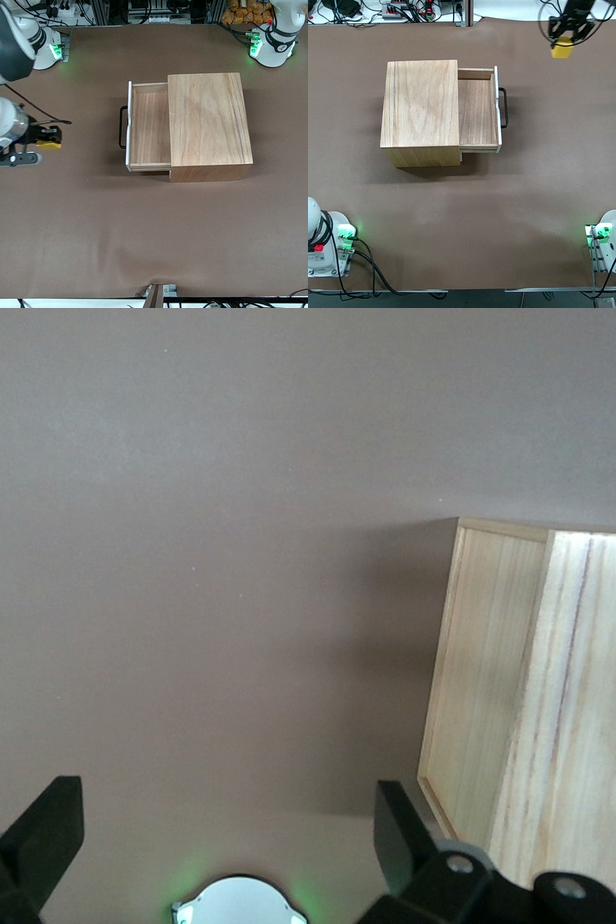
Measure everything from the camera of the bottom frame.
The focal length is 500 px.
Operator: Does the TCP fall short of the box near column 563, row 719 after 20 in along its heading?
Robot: no
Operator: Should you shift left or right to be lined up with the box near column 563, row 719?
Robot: That's right.
